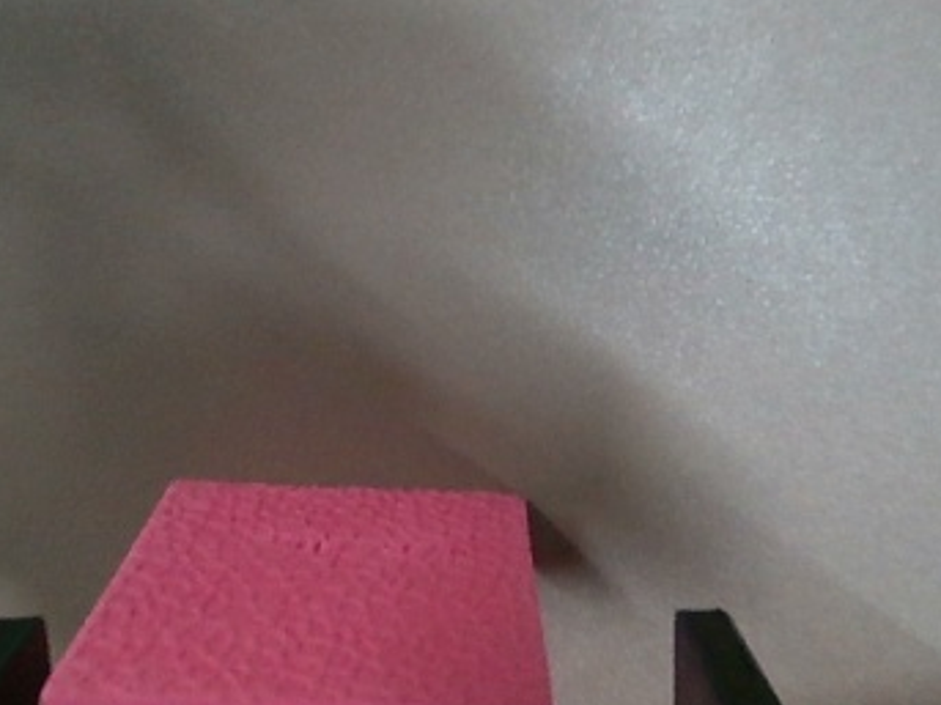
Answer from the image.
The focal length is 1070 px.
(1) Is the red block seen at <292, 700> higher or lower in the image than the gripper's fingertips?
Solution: lower
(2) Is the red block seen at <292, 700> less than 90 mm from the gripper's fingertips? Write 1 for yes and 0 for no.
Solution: 1
